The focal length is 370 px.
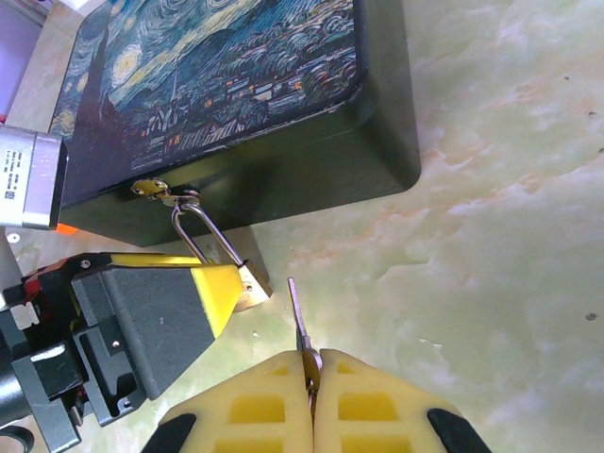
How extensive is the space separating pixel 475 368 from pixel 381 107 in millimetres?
118

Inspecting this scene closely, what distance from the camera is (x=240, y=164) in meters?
0.169

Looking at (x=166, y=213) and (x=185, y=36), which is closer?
(x=185, y=36)

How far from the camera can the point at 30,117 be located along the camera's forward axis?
548 millimetres

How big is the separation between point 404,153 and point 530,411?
12.0cm

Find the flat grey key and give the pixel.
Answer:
[297, 316]

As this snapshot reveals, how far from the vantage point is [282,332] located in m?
0.213

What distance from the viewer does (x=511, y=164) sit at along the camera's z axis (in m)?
0.175

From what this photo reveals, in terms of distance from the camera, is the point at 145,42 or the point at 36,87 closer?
the point at 145,42

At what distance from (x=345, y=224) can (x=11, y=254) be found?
160mm

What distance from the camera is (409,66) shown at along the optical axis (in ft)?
0.711

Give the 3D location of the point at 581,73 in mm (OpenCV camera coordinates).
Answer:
(130, -72, 171)

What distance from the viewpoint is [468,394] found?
156mm

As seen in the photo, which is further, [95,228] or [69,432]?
[95,228]

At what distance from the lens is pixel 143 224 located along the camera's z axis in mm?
248

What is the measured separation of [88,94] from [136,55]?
0.165 feet

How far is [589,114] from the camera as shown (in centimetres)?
16.4

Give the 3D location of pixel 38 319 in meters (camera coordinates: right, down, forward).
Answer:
(-0.102, 0.035, 0.139)
